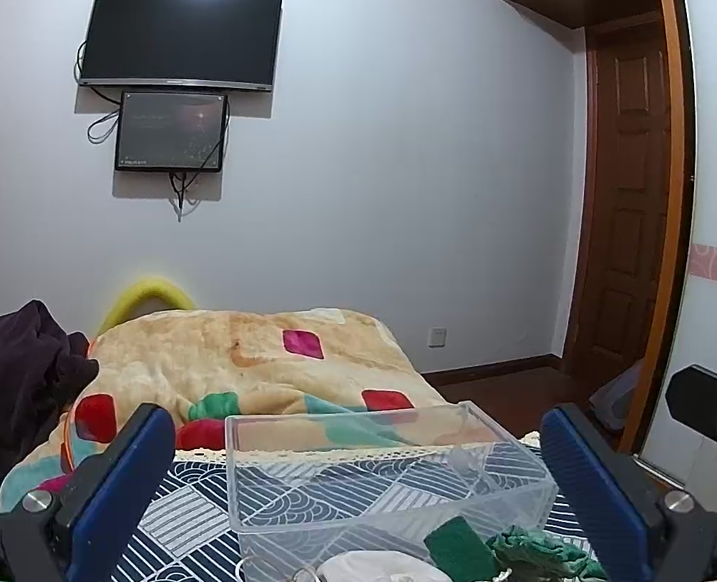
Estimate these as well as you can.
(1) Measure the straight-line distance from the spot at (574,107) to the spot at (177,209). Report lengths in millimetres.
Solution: 2158 millimetres
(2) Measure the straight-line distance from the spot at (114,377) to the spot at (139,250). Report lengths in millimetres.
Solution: 907 millimetres
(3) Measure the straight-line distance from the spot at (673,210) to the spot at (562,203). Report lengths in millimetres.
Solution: 1178 millimetres
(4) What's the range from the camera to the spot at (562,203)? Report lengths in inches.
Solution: 88.6 inches
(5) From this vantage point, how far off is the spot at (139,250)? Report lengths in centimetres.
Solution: 147.7 centimetres
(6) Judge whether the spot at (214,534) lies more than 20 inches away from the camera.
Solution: no
